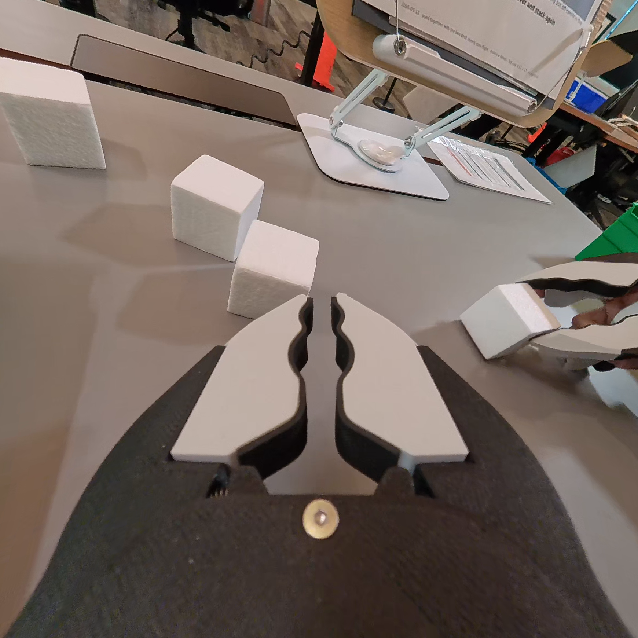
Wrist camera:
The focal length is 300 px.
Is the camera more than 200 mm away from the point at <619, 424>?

yes

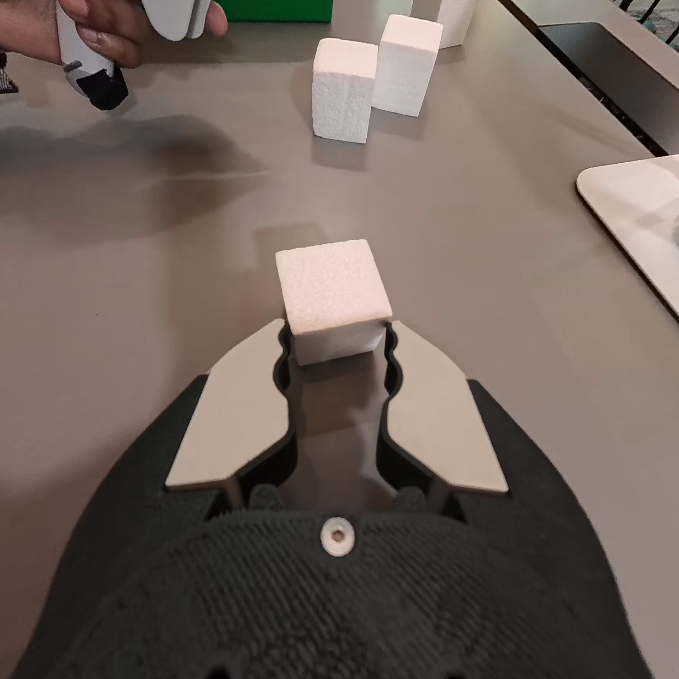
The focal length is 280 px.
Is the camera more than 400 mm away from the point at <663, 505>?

no

